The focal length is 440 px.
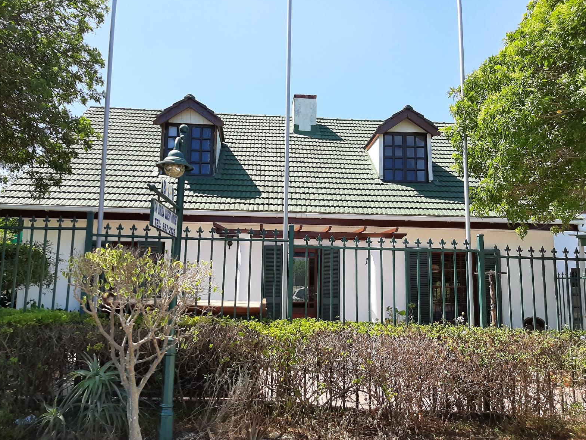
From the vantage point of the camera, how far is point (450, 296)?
11074 mm

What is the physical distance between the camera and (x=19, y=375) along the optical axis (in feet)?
15.9

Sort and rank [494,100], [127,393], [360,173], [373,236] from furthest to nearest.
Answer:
[360,173] → [373,236] → [494,100] → [127,393]

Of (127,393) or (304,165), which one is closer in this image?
(127,393)

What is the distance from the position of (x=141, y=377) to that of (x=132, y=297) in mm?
1493

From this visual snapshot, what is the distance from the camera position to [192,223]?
424 inches

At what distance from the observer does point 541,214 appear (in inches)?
261

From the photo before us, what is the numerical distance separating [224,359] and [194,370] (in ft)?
1.37

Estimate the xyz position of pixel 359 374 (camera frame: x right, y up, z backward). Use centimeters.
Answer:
(75, -173, -496)

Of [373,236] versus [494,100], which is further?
[373,236]

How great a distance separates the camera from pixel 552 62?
16.9 feet

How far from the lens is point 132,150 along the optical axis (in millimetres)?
12551

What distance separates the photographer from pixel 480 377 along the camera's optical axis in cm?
504

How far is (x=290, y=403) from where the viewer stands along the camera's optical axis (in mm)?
4869

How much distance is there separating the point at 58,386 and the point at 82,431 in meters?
0.76

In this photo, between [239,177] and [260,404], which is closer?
[260,404]

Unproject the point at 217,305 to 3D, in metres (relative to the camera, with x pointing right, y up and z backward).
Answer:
(-1.19, -1.35, -6.98)

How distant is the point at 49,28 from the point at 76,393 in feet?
19.7

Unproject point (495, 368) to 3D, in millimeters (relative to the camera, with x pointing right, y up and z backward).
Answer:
(2361, -1724, -5148)

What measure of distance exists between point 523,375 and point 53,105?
25.8ft

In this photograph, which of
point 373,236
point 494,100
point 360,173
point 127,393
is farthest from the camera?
point 360,173

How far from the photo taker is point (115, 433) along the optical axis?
4585 mm

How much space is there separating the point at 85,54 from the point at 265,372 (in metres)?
6.26
